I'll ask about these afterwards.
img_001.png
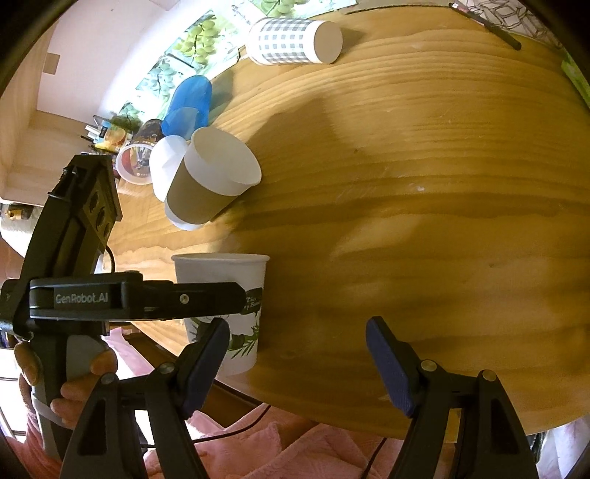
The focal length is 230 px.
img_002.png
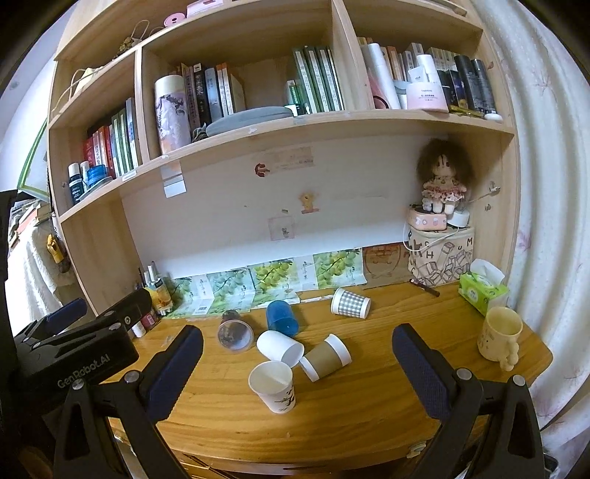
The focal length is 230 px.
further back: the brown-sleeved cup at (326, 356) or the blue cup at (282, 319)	blue cup
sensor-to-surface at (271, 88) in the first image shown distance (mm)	210
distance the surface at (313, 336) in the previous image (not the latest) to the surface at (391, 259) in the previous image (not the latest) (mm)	78
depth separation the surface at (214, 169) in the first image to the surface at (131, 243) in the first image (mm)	223
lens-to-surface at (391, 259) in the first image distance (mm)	138
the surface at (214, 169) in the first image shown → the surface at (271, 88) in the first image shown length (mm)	151
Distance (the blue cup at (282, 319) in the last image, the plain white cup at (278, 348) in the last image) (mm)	91
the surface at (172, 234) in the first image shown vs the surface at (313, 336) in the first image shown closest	surface at (313, 336) in the first image shown
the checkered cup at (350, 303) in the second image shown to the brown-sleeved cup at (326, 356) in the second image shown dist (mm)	179
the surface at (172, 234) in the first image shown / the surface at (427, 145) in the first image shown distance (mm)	302
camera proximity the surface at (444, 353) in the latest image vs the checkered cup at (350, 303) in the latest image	surface at (444, 353) in the latest image
